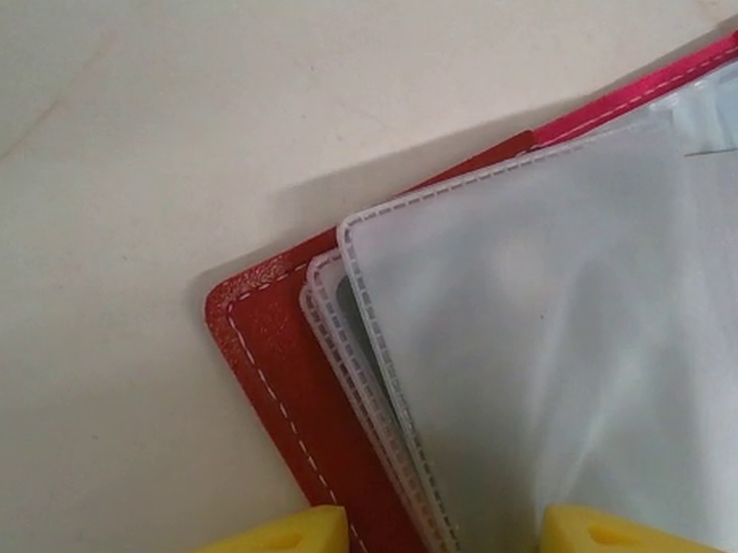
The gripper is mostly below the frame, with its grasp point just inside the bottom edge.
### How much further along its pointing direction must the tool tip go to reach the level of the red card holder seen at 261,332?
1.1 cm

### quick check: the red card holder seen at 261,332 left or right of the tool tip
left

### I'm the arm. In my wrist camera, how far is the red card holder seen at 261,332 above or below where I'm pointing?
2.8 cm up

